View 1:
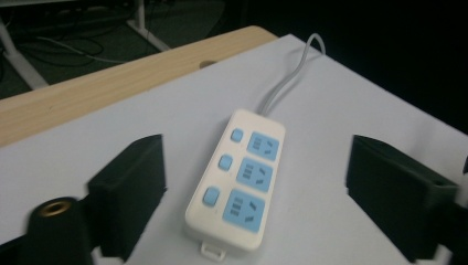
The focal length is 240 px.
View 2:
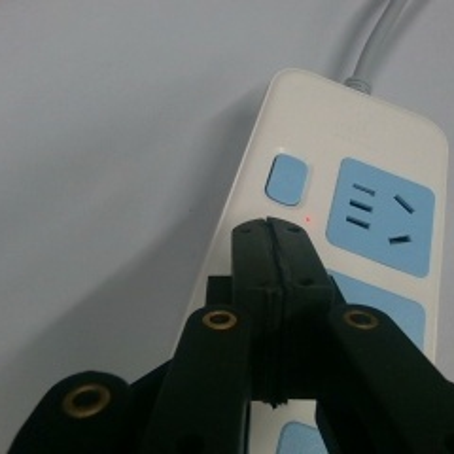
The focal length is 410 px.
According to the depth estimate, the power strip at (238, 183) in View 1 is twenty-four centimetres from the camera.
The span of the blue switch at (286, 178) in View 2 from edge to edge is one centimetre.
